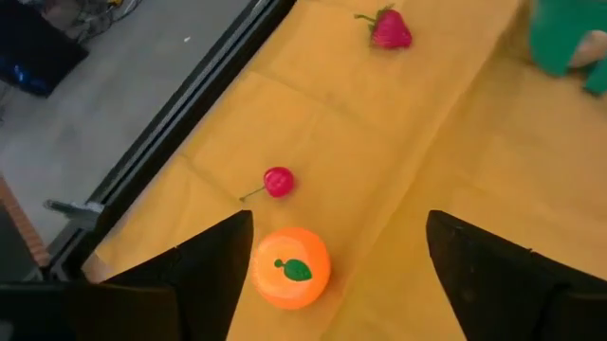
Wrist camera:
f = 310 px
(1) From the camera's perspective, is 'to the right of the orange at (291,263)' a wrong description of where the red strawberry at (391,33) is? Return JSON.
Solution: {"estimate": "no"}
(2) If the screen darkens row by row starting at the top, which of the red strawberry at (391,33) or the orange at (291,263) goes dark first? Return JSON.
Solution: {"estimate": "the red strawberry"}
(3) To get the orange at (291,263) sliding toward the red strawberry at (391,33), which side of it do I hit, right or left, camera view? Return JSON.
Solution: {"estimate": "left"}
